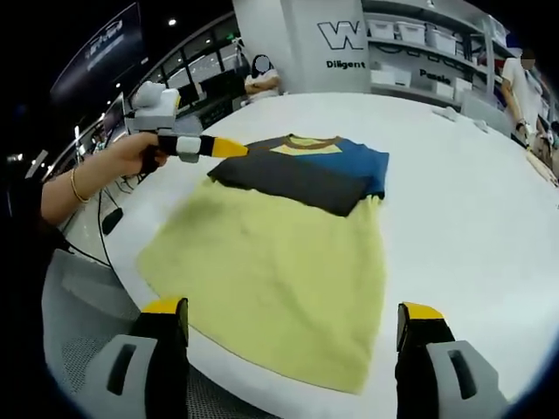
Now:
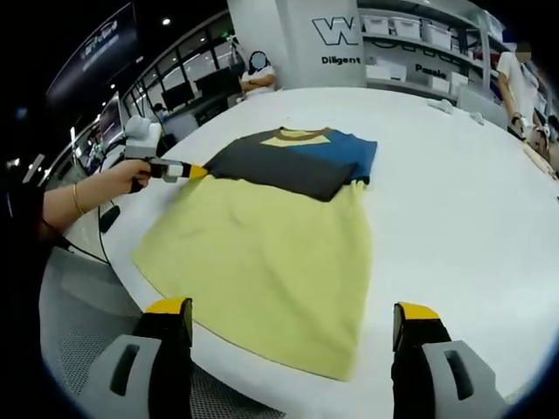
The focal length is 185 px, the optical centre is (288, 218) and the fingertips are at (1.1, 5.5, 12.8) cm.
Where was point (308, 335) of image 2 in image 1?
[318, 348]
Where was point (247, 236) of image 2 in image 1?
[258, 248]
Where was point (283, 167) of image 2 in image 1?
[295, 177]
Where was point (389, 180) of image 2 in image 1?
[402, 193]
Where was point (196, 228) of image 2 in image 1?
[204, 236]
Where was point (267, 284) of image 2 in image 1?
[277, 295]
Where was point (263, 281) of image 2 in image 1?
[273, 292]
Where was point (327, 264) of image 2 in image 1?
[341, 280]
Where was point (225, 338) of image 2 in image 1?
[231, 349]
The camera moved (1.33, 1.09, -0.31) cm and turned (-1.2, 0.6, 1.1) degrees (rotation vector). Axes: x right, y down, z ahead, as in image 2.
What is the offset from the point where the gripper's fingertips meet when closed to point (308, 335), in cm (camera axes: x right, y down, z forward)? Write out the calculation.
Same point in image 1: (318, 348)
Lens distortion: too large to triangulate
Depth ~ 13.7 cm
Right of the camera ~ 1.7 cm
Down from the camera ~ 10.3 cm
Offset = (right, down, depth) - fingertips = (1.7, 10.3, 13.7) - (1.1, 5.5, 12.8) = (0.6, 4.8, 0.9) cm
If I closed now, would that point be between the fingertips? no
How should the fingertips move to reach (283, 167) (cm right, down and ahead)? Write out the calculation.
Same point in image 1: (295, 177)
Lens distortion: small
Corrected for the turn = (295, 177) rotated by (1.2, -0.6, -1.1) degrees = (292, 173)
Disparity in x = 292 - 283 = 9 px, too small to triangulate
Depth ~ 30.8 cm
Right of the camera ~ -0.9 cm
Down from the camera ~ -8.7 cm
Offset = (right, down, depth) - fingertips = (-0.9, -8.7, 30.8) - (1.1, 5.5, 12.8) = (-2.0, -14.2, 18.0) cm
If I closed now, would that point be between the fingertips? no
